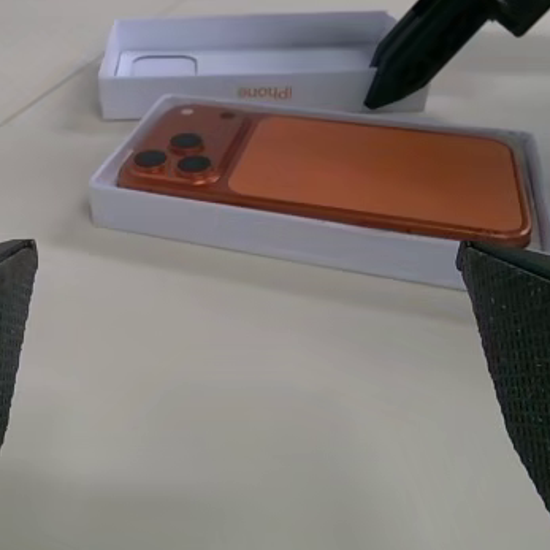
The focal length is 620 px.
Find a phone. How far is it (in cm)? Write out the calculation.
Position in the image: (431, 183)
Opposite edges: (141, 140), (527, 196)
Size in pixels = sqrt((527 - 141)**2 + (196 - 140)**2) = 390 px
True size ~ 15.6 cm
Depth = focal length * true size / size in pixels = 620 * 15.6 / 390 = 24.8 cm
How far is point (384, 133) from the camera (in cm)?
27.6
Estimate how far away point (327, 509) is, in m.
0.154
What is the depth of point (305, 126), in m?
0.285
